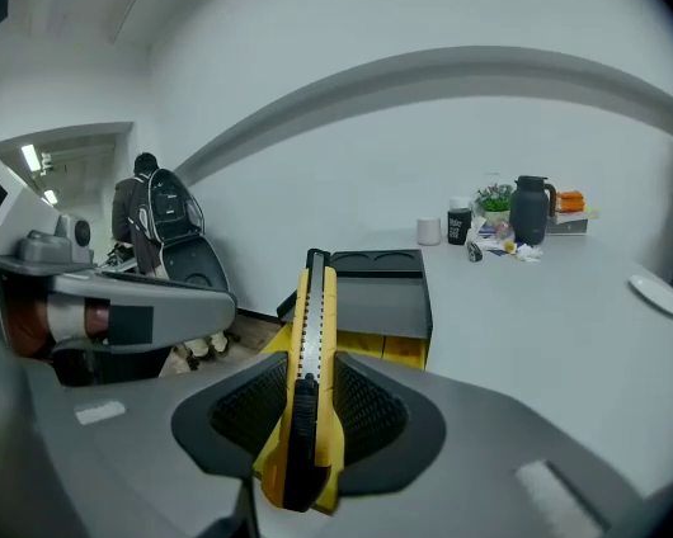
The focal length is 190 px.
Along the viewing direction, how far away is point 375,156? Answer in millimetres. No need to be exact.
854 millimeters.
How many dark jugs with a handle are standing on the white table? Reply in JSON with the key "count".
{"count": 1}
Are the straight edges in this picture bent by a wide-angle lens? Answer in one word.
Yes
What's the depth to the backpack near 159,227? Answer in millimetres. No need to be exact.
791 millimeters.
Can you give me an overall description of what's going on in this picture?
A gripper with dark, textured fingers is holding a yellow and black utility knife in front of a white table. On the table are a dark tray, cups, a dark jug, a small plant and some other clutter. To the left, a person stands in the background near a white wall, with an open case or backpack beside them.
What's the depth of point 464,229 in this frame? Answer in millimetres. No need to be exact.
594 millimeters.
